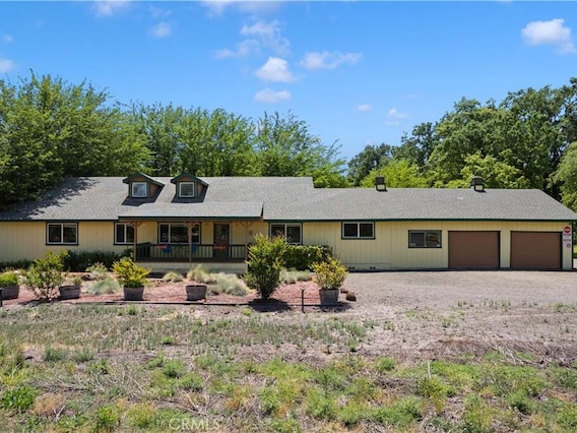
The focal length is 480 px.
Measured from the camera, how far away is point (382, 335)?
32.2ft

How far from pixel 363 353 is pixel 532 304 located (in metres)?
7.31

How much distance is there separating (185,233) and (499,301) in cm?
1519

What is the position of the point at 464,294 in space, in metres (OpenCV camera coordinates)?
(5.69, 2.51, 15.43)

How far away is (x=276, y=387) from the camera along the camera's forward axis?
6729 mm

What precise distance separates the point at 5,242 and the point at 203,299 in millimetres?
15137

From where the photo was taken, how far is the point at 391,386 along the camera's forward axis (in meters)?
6.88

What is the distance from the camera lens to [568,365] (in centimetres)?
785

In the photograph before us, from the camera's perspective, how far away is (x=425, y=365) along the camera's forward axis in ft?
25.4

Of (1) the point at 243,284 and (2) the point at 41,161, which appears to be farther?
(2) the point at 41,161

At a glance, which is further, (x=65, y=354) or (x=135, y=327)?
(x=135, y=327)

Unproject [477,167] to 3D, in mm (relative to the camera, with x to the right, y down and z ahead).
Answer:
(16013, -4164, 40425)

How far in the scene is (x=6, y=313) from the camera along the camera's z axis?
471 inches

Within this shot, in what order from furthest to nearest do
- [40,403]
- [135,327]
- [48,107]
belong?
[48,107], [135,327], [40,403]

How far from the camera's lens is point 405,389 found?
6.78 meters

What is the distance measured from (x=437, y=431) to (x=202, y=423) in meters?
2.81

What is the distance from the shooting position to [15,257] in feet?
77.1

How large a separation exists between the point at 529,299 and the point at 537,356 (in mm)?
6684

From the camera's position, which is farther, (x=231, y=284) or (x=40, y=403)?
(x=231, y=284)

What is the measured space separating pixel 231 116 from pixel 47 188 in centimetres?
1827

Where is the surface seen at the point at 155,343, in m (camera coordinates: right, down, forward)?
(-2.55, 2.44, 9.14)

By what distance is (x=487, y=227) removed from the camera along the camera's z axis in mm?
23575

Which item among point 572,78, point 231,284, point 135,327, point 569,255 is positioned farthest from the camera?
point 572,78
